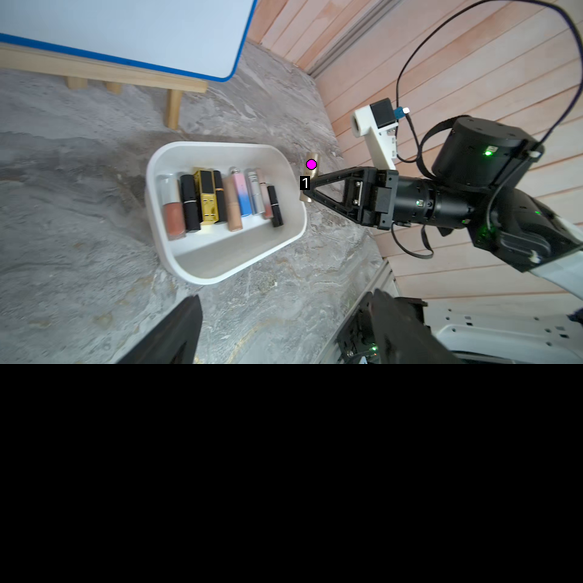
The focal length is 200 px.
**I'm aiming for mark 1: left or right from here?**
right

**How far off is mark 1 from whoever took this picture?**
around 27.0 cm

